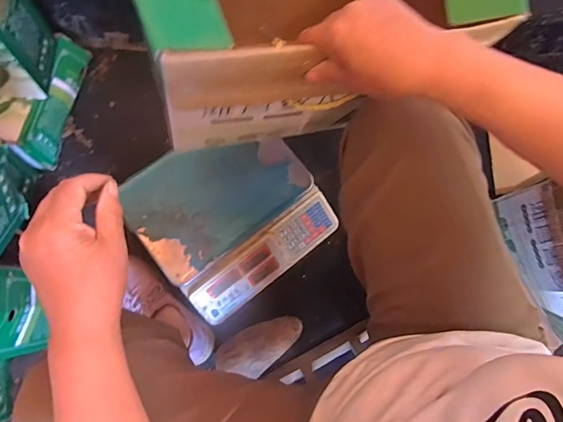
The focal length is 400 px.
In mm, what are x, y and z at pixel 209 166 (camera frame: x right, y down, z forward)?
(-138, -85, 771)

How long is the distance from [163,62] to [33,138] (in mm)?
570

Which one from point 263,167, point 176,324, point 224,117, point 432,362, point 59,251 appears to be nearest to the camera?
point 59,251

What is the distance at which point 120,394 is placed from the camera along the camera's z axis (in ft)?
0.931

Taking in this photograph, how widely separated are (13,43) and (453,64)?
674 millimetres

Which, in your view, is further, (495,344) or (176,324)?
(176,324)

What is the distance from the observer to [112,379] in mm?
282

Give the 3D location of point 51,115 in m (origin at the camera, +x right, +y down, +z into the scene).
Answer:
(-0.447, -0.185, 0.774)

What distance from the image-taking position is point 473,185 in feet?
1.331

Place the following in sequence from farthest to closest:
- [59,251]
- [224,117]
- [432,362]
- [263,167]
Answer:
[263,167] > [224,117] > [432,362] > [59,251]

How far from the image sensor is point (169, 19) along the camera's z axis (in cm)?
33.7

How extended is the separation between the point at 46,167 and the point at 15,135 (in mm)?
105

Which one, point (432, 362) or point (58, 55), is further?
point (58, 55)

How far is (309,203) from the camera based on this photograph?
788mm

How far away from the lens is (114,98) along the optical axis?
87.2cm

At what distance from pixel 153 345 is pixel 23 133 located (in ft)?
1.767

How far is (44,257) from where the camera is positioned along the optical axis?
0.279 meters

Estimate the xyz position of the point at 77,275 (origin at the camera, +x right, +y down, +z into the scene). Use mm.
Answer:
(-144, 45, 282)

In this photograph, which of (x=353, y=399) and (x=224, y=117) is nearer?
(x=353, y=399)

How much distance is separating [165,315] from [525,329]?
518mm

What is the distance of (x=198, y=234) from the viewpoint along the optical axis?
0.735m

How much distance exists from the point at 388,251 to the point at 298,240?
1.175 ft

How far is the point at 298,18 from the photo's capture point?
1.768 ft
